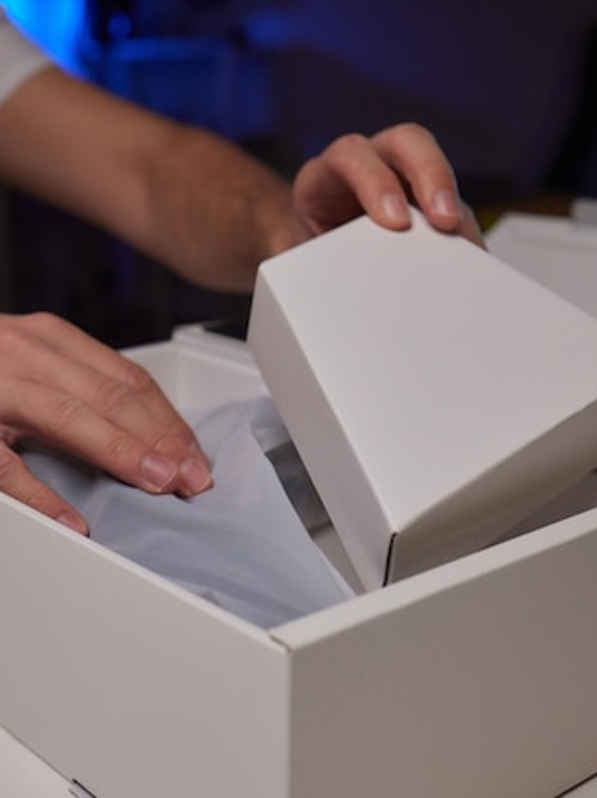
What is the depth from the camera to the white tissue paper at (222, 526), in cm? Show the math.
Edge pixels: (193, 419), (279, 627)
Physical size across the view ≈ 9.1 cm
Apparent size = sqrt((279 - 193)^2 + (627 - 419)^2) = 225 px
Focal length ≈ 1110 px
Depth = focal length * physical size / apparent size = 1110 * 9.1 / 225 = 44.9 cm
